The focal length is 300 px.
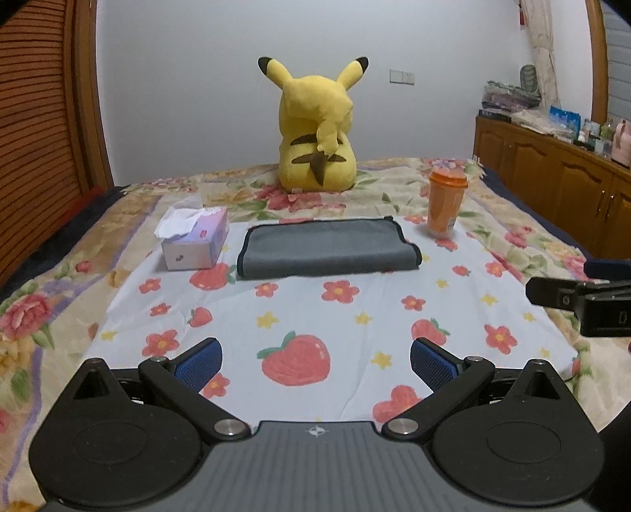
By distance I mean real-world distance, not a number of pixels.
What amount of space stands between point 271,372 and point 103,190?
0.937m

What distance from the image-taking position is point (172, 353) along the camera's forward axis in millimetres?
315

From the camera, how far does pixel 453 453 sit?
4.7cm

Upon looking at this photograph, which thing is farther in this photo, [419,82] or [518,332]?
[419,82]

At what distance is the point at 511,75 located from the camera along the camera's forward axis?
143.7 centimetres

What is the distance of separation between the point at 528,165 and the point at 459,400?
1.783 metres

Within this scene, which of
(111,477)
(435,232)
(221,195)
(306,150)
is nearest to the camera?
(111,477)

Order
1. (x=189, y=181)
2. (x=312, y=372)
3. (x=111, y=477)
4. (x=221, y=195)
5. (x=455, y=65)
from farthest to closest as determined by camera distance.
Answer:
(x=455, y=65)
(x=189, y=181)
(x=221, y=195)
(x=312, y=372)
(x=111, y=477)

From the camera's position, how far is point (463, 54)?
138.5cm

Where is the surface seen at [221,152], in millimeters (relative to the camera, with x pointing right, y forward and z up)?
(-618, 1672, 759)

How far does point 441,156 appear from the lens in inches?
71.91

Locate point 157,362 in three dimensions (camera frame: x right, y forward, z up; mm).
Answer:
(-57, 89, -32)

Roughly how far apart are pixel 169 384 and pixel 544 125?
187.1 cm

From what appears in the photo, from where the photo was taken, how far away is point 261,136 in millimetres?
1649

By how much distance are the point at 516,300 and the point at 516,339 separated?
9.6cm

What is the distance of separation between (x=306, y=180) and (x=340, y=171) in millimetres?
101

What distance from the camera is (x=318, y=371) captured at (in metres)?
0.308

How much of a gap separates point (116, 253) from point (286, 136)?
57.9 centimetres

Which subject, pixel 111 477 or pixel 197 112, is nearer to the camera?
pixel 111 477

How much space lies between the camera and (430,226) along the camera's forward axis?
0.579 m

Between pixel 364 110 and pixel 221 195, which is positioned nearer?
pixel 221 195

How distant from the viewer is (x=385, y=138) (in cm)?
173.9

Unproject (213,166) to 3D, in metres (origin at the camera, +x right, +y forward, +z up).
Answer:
(-0.680, 1.715, 0.681)
